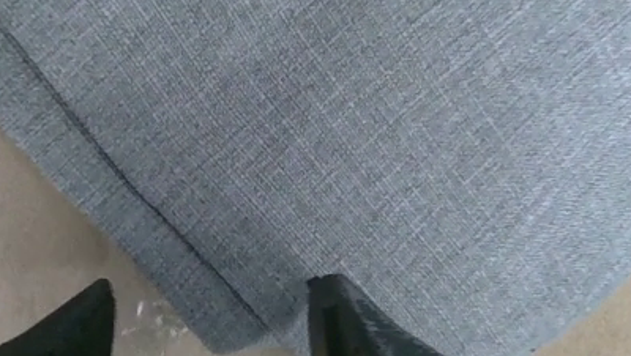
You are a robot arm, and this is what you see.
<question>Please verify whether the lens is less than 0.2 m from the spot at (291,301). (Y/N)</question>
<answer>Y</answer>
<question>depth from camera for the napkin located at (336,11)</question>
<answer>The distance between the lens and the napkin located at (336,11) is 0.154 m.</answer>
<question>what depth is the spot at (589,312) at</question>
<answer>The photo places the spot at (589,312) at a depth of 0.200 m.</answer>
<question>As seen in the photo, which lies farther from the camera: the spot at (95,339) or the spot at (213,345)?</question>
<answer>From the camera's viewpoint, the farther of the spot at (95,339) and the spot at (213,345) is the spot at (213,345).</answer>
